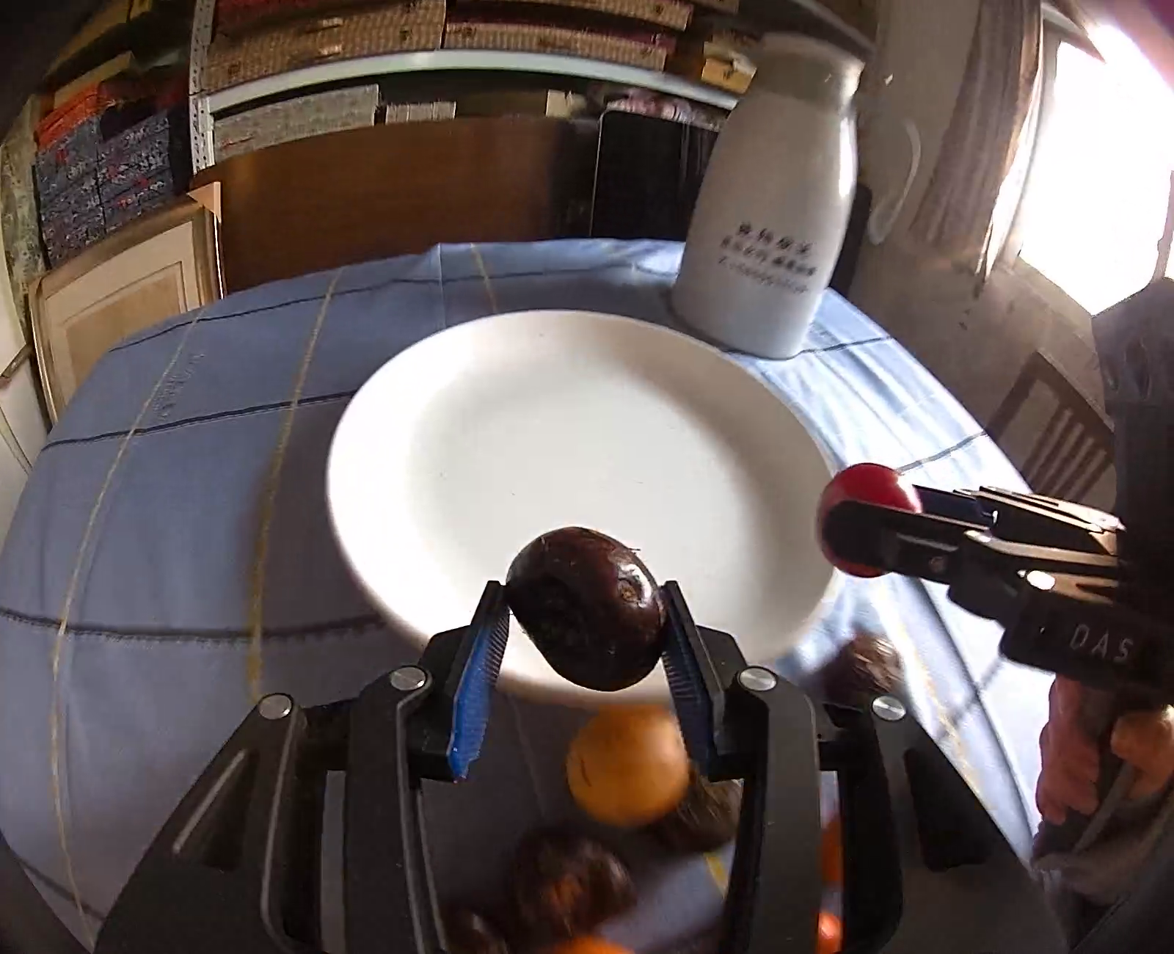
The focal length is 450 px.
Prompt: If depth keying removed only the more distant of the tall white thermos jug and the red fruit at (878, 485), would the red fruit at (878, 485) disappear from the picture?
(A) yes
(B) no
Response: (B)

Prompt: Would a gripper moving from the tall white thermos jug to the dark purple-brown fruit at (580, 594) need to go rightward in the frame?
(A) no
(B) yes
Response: (A)

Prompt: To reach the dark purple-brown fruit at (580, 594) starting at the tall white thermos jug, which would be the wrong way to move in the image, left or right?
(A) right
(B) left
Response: (A)

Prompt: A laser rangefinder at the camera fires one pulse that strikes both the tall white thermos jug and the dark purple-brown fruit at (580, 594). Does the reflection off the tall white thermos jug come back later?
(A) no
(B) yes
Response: (B)

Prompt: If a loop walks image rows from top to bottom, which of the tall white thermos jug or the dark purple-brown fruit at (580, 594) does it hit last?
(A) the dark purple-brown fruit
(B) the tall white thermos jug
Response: (A)

